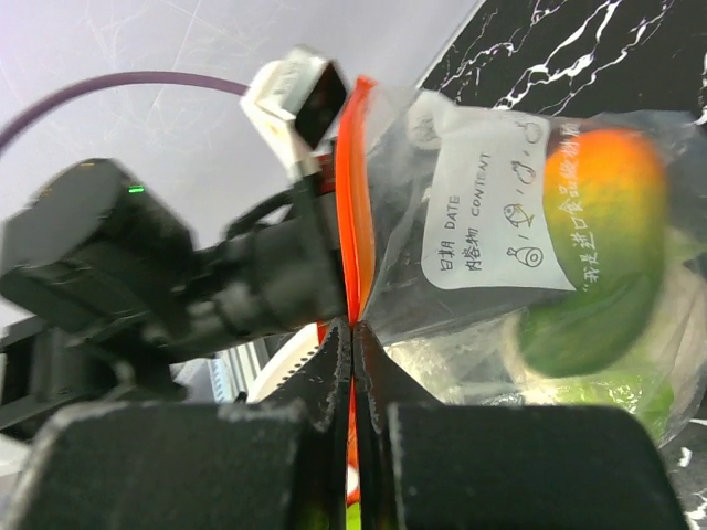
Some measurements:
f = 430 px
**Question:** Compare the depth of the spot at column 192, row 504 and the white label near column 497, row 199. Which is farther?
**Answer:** The white label near column 497, row 199 is farther.

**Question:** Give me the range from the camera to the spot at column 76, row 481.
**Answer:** Close to 3.0 cm.

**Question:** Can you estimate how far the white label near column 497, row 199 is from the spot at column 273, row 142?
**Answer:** Best guess: 11.3 cm.

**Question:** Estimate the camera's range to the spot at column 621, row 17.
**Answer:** Somewhere near 32.6 cm.

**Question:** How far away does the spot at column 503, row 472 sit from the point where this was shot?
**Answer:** The camera is 3.1 cm from the spot at column 503, row 472.

